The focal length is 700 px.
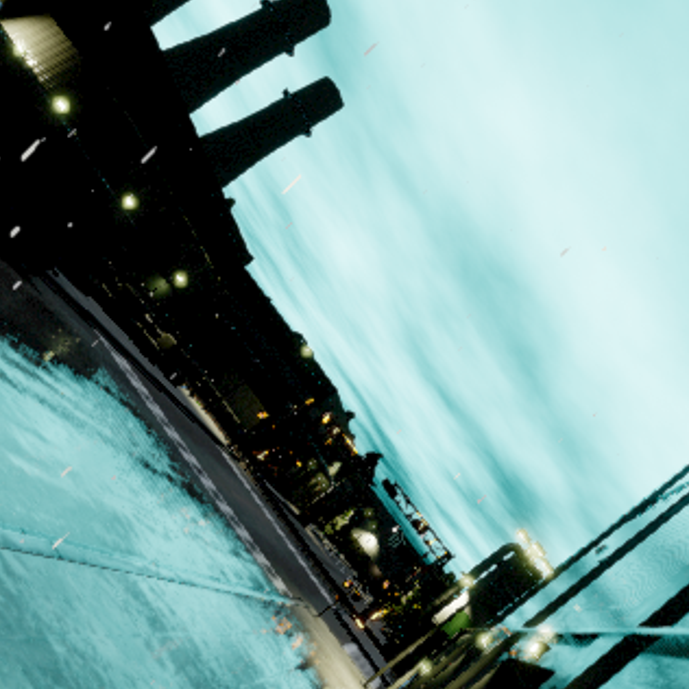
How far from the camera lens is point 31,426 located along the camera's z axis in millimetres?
14427

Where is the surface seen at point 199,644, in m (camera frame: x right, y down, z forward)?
(-2.61, 5.49, 12.57)

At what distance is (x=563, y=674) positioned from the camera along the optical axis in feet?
21.6

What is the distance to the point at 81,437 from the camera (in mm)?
17344

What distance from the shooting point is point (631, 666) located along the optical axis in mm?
5899

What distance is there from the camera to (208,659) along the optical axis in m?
12.4

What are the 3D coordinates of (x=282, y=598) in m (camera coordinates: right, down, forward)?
(-2.28, 9.53, 25.54)

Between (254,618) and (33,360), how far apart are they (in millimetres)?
8370

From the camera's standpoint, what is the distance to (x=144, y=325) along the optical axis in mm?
45787

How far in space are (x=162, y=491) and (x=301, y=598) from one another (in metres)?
15.2

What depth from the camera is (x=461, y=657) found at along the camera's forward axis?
64.2 ft

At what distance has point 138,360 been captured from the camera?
38.7 m

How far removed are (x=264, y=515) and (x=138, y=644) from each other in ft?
125

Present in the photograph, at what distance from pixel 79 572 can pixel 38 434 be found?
4.89 m

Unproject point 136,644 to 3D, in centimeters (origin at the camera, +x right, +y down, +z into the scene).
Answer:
(-292, 430, 997)

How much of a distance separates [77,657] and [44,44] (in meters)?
35.8

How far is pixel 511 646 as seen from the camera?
43.8 feet

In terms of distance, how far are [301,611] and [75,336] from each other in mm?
13384
